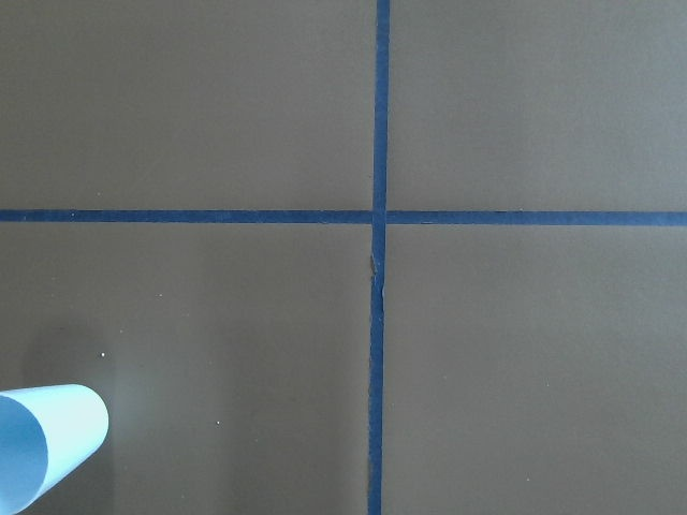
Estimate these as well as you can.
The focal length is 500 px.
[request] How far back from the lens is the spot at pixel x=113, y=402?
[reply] 38.8 centimeters
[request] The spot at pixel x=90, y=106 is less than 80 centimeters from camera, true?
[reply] yes
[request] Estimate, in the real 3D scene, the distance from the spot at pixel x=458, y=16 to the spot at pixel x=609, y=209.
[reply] 18.3 centimeters
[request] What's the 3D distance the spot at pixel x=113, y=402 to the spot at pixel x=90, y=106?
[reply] 23.8 centimeters
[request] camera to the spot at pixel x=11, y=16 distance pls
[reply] 41.2 centimeters
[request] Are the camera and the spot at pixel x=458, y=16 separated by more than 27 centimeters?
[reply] yes
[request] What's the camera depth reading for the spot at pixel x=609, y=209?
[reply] 36.0 centimeters
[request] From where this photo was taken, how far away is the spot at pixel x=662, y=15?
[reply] 36.3 centimeters
